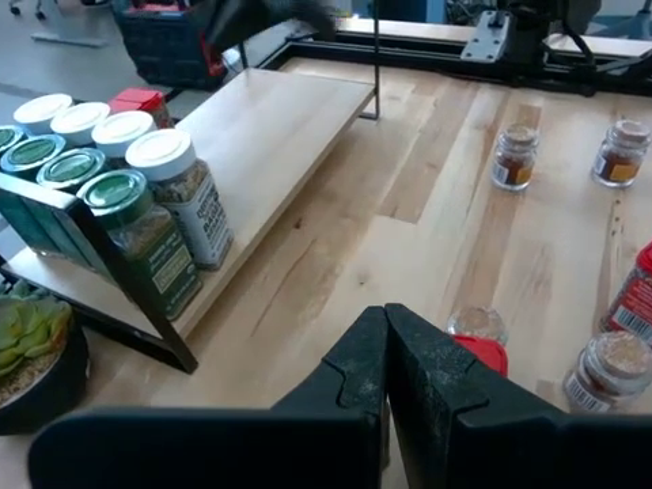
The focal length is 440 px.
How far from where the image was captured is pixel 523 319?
35.3 cm

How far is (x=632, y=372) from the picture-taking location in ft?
0.834

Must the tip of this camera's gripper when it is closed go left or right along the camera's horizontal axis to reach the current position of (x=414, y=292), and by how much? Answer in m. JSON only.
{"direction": "right", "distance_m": 0.065}

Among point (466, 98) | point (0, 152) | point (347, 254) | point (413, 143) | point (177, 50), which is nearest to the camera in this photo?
point (0, 152)

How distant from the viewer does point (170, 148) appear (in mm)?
299

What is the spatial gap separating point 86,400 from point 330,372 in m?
0.350

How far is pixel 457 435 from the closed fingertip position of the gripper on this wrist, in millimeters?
54

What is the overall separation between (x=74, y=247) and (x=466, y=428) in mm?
365

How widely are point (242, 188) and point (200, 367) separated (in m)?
0.177

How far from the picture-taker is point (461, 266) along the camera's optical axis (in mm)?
399

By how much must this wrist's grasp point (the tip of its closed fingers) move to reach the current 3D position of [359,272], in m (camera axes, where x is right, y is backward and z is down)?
(0.018, -0.297, 0.006)

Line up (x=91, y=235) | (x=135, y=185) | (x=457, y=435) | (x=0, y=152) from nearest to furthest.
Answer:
(x=457, y=435) < (x=91, y=235) < (x=135, y=185) < (x=0, y=152)

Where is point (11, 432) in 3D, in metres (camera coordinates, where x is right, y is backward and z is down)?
(-0.216, -0.305, 0.129)

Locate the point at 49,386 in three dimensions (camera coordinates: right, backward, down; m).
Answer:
(-0.189, -0.303, 0.097)

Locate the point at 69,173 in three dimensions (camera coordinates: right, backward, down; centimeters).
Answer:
(-16.7, -29.1, -4.7)

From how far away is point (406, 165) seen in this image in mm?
512

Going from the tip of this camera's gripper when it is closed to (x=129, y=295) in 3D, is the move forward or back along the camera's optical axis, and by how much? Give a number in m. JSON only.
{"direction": "forward", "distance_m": 0.163}

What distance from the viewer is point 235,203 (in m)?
0.423

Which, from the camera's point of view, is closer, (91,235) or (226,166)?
(91,235)

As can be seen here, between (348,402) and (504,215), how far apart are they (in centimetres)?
42.2

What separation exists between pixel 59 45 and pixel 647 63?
4.033 meters

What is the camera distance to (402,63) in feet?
2.252

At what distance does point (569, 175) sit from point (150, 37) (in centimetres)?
282.1

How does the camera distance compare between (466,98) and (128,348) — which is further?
(466,98)

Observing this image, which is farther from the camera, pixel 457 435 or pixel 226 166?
pixel 226 166

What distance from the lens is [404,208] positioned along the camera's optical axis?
1.513ft

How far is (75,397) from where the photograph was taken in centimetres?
33.3
